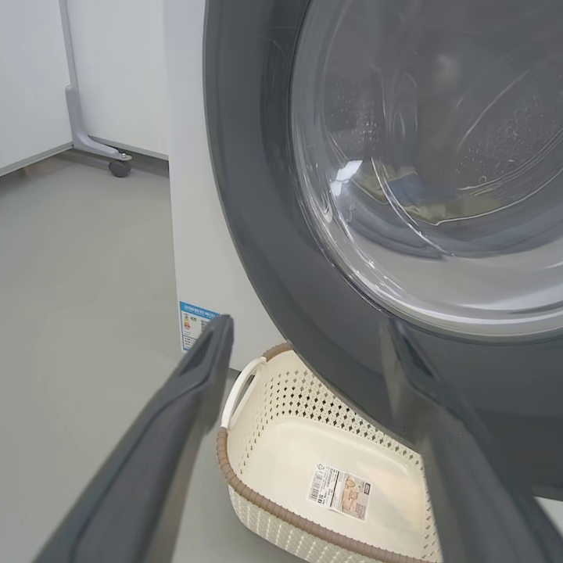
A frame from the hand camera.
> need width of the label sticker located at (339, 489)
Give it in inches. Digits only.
2.0
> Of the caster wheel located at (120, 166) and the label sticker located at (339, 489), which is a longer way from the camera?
caster wheel
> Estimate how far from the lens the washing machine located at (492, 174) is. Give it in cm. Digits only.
37.9
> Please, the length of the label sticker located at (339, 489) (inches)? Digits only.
3.2
